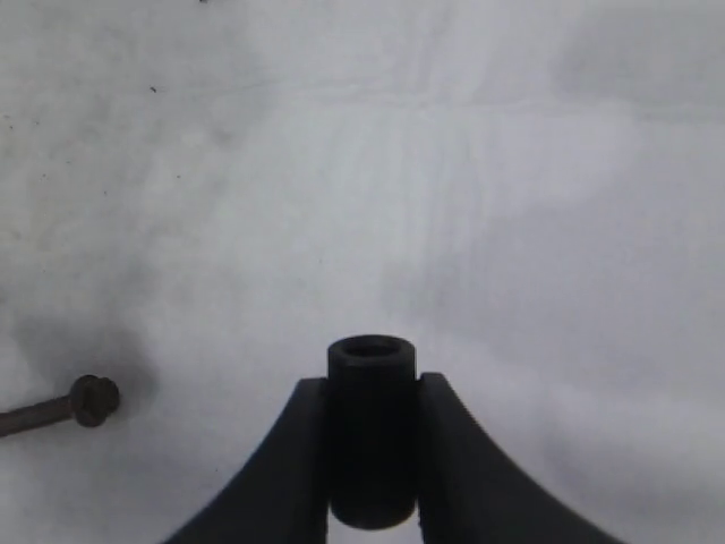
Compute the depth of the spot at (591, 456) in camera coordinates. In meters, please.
0.192 meters
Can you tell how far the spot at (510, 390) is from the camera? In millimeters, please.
197 millimeters
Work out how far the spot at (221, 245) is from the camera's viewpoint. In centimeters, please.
21.6 centimeters
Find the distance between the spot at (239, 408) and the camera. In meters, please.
0.210 meters
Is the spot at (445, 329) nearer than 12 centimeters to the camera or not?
no
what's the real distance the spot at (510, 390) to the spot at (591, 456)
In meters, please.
0.034 meters
